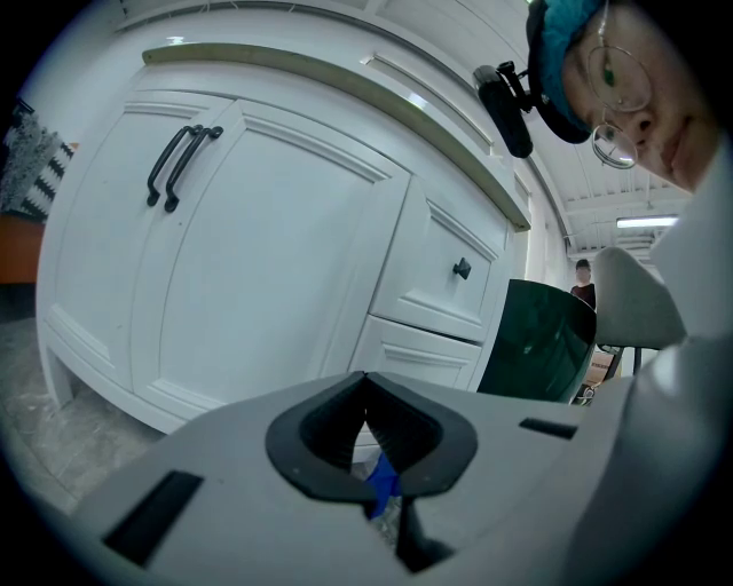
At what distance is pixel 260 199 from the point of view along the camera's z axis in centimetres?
17.2

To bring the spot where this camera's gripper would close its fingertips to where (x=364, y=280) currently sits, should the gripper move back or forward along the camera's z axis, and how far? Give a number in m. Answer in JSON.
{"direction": "forward", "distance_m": 0.114}

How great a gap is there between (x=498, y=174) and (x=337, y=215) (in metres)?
0.365

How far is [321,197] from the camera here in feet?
0.652

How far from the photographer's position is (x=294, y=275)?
0.641 feet

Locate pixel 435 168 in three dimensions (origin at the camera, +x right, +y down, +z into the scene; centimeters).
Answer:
(12.8, -22.0, 25.7)

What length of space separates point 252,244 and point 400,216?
197 mm

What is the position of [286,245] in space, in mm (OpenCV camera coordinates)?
(-90, -55, 189)

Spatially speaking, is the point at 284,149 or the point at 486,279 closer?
the point at 284,149

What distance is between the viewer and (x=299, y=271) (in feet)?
0.647

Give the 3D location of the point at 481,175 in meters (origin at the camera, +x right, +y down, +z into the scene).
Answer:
(0.242, -0.240, 0.275)

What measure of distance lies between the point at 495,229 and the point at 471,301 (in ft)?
0.617

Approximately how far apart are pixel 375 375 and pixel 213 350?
0.197m

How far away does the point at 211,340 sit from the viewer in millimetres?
161

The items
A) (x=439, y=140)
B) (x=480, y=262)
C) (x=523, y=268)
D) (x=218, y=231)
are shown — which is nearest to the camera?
(x=218, y=231)

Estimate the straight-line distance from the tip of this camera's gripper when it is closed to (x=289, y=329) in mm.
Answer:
130

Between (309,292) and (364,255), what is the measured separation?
84 millimetres

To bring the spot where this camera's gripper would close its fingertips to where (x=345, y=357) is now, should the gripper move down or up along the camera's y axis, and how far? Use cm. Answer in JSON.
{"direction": "down", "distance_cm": 3.3}

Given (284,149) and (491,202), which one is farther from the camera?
(491,202)

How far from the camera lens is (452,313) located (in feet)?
0.942

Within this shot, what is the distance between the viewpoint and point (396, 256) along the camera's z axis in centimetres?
23.7

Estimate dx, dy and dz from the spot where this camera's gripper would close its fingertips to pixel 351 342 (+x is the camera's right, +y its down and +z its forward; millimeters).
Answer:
(-24, 13, 110)

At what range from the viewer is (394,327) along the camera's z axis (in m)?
0.242

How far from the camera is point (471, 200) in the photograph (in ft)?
0.965

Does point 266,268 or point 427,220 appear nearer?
point 266,268

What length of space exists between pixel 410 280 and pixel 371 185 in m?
0.148

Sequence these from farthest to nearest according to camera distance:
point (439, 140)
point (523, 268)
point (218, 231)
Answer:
point (523, 268) > point (439, 140) > point (218, 231)
